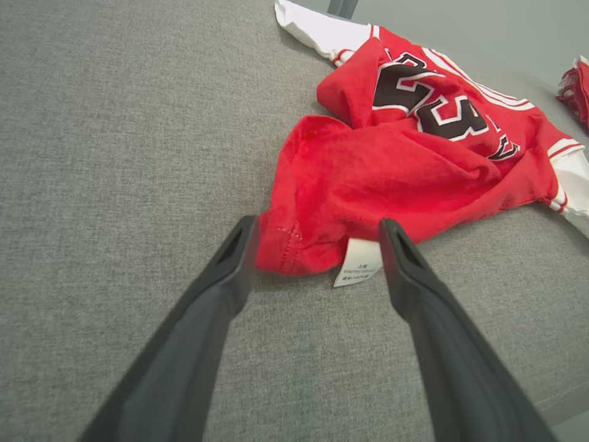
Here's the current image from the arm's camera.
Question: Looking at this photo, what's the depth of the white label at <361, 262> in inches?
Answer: ~6.1 inches

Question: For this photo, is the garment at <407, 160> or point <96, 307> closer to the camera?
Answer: Point <96, 307>

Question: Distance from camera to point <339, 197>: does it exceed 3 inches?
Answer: Yes

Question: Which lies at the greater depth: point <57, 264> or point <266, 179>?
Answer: Point <266, 179>

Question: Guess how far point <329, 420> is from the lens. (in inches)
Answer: ~5.5 inches

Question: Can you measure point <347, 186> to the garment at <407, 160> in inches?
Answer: ~1.6 inches

